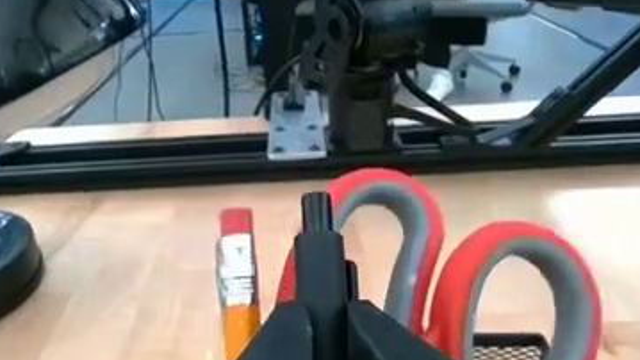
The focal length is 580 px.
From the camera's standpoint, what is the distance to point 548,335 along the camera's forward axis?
0.311m

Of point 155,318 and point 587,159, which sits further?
point 587,159

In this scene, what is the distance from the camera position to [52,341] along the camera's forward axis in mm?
314

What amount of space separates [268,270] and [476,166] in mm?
221

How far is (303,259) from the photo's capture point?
0.107 metres

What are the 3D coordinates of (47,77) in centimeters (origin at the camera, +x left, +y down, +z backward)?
(12.0, -4.5, -24.7)

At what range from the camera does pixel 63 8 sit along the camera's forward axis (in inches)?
10.24

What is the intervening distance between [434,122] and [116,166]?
28.2 centimetres

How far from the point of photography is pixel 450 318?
5.03 inches

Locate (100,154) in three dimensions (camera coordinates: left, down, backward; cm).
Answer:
(20.9, -2.5, -53.6)

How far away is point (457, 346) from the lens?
0.125m

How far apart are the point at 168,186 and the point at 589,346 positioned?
0.415m

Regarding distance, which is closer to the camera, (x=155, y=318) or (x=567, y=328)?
(x=567, y=328)

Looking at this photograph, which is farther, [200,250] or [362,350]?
[200,250]

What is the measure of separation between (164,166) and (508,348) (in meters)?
0.317

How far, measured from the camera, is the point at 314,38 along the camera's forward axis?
480mm

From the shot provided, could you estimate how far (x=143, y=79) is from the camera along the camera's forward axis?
135.41 inches
